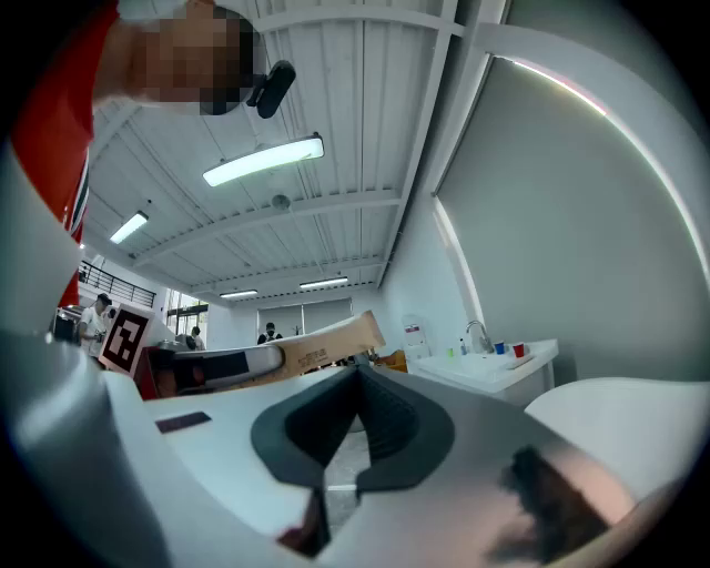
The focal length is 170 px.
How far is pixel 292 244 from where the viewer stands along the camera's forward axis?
9.938 ft

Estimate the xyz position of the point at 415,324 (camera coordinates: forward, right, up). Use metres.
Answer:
(2.397, 0.886, -0.598)

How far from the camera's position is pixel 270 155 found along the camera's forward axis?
3.782 feet

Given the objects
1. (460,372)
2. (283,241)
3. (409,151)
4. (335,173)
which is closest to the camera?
(460,372)

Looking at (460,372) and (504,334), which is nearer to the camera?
(460,372)

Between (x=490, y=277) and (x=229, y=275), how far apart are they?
5.041 meters

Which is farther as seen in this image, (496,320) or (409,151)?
(409,151)

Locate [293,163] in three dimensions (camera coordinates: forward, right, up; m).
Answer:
(1.560, -0.699, 1.346)

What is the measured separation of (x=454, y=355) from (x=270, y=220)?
2.662m

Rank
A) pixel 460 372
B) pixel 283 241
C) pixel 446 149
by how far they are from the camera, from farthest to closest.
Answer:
pixel 283 241
pixel 446 149
pixel 460 372

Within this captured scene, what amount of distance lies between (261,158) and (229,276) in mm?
3691

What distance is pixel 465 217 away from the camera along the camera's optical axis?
137.8 centimetres

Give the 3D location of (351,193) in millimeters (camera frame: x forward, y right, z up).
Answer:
(2102, -70, 1234)

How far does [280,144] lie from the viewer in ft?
3.613

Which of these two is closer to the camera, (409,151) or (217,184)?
(217,184)

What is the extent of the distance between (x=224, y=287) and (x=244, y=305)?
1363 mm

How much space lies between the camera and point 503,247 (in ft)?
3.305

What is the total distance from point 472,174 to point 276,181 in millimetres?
1907

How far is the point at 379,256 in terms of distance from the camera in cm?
403.0

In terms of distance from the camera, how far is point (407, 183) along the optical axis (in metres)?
1.819

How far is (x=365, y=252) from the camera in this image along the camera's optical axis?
3.781 m

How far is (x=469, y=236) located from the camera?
1370 millimetres

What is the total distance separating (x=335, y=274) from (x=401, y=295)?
1.891m
